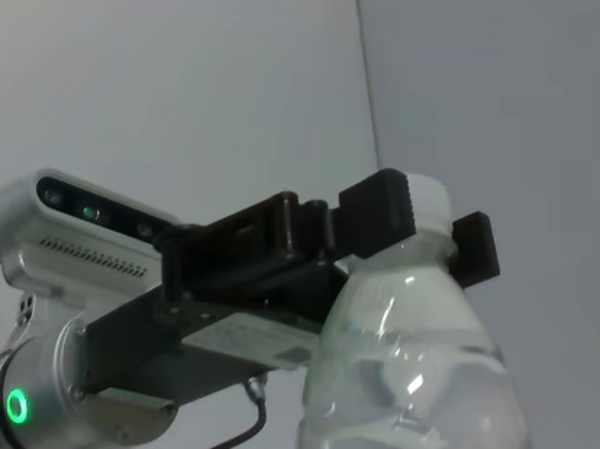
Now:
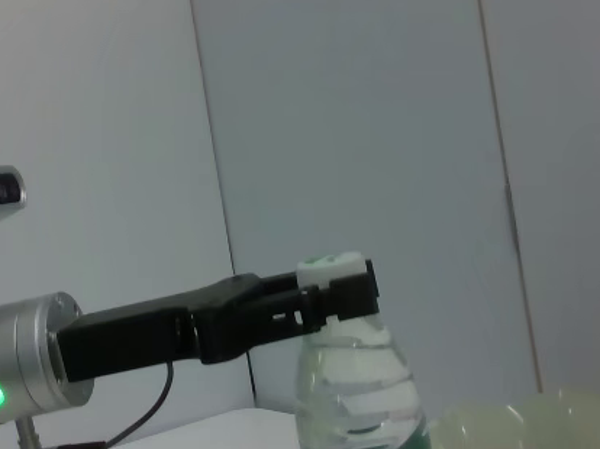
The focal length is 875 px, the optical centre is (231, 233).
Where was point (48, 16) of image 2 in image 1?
[214, 61]
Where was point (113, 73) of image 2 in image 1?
[278, 117]
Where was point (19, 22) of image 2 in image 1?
[185, 67]
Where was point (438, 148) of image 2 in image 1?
out of view
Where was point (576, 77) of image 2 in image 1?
out of view
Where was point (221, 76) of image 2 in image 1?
[391, 119]
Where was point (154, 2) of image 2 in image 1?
[322, 43]
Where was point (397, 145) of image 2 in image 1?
[594, 200]
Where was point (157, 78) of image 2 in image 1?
[323, 122]
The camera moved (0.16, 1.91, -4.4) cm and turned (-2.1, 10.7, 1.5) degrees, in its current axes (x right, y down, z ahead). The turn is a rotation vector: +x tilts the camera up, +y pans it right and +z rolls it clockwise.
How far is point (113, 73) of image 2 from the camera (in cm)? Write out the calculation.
In image 1: (278, 117)
Lens distortion: small
Corrected for the turn = (278, 117) rotated by (2.1, -10.7, -1.5) degrees = (110, 84)
Shift in y = 84 - 73 = 11 px
Pixels from centre = 84 - 233 = -149 px
Depth = (focal length * move down - pixels from centre * move ahead) / shift = (875 * 1.91 - (-149) * (-4.4)) / 11 = (1671.25 - 655.6) / 11 = 1015.65 / 11 = 92.3 cm
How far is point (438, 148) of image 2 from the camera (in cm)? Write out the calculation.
In image 1: out of view, so can't triangulate
Depth: about 67.6 cm
